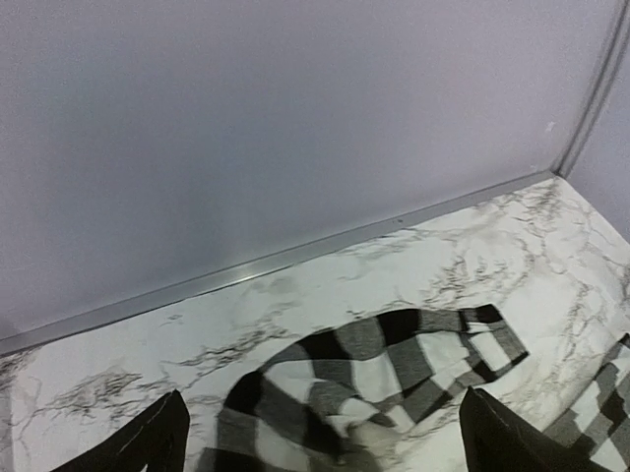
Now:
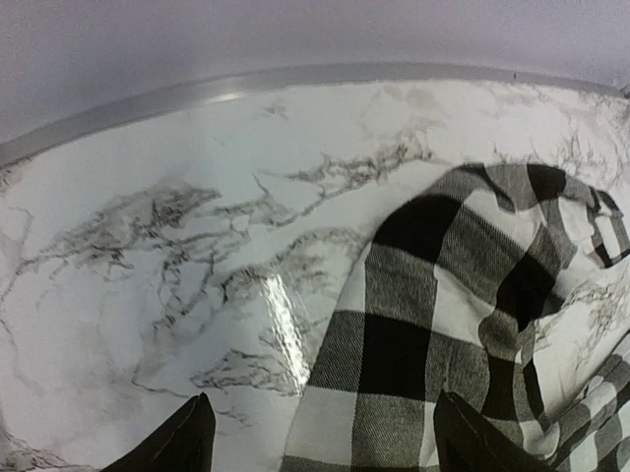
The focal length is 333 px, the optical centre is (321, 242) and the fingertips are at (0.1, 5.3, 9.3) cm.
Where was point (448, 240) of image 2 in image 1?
[262, 400]
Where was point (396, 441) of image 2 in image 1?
out of view
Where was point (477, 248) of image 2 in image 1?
[280, 404]
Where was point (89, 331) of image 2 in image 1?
[71, 452]
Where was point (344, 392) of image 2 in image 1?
out of view
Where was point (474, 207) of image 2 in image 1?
[272, 377]
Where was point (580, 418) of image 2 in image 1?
out of view
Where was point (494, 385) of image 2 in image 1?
out of view
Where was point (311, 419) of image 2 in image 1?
out of view
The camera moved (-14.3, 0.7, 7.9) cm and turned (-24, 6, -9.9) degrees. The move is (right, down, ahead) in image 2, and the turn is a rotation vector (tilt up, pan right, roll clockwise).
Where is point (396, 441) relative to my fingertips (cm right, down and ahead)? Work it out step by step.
Same point in image 1: out of view, so can't triangulate
Depth ~ 14.6 cm
Right of the camera ~ 3.8 cm
Down from the camera ~ 10.1 cm
Offset = (right, down, depth) - fingertips = (3.8, 10.1, 14.6) - (0.1, 5.3, 9.3) = (3.7, 4.8, 5.3) cm
Between the fingers? no
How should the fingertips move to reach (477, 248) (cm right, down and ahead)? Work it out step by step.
Same point in image 1: (280, 404)
Lens distortion: too large to triangulate
Depth ~ 15.6 cm
Right of the camera ~ 7.9 cm
Down from the camera ~ 0.3 cm
Offset = (right, down, depth) - fingertips = (7.9, 0.3, 15.6) - (0.1, 5.3, 9.3) = (7.8, -5.0, 6.3) cm
Between the fingers? no
